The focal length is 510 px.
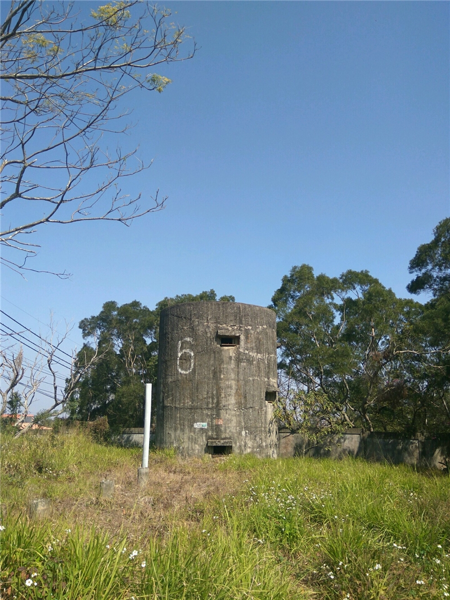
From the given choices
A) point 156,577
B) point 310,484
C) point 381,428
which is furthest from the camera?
point 381,428

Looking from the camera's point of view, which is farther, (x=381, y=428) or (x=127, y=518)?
(x=381, y=428)

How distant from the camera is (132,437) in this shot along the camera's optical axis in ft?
63.4

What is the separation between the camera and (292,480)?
24.0ft

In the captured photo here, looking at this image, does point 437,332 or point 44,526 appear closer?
point 44,526

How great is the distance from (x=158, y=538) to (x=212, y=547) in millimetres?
578

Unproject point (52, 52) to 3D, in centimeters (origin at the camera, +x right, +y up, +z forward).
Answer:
(-181, 260, 537)

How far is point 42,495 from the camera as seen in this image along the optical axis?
6.48 meters

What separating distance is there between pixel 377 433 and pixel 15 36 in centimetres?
1291

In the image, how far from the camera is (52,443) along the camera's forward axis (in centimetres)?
984

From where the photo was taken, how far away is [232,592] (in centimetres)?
354

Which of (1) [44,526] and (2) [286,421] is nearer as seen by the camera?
(1) [44,526]

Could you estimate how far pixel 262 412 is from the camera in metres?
12.0

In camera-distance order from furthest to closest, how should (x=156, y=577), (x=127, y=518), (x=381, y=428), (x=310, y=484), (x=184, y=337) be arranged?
(x=381, y=428) → (x=184, y=337) → (x=310, y=484) → (x=127, y=518) → (x=156, y=577)

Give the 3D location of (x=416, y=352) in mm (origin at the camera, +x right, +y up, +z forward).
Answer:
(5374, -1460, 14328)

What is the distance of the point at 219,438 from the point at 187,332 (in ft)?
8.26

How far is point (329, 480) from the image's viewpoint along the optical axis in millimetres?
7430

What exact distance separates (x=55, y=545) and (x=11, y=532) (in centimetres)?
36

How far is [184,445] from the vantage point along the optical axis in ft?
37.5

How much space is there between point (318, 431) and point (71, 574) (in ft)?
35.0

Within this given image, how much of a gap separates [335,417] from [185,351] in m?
5.33

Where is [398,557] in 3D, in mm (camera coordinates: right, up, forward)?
(1598, -2370, 4703)

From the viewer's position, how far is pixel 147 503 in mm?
6383
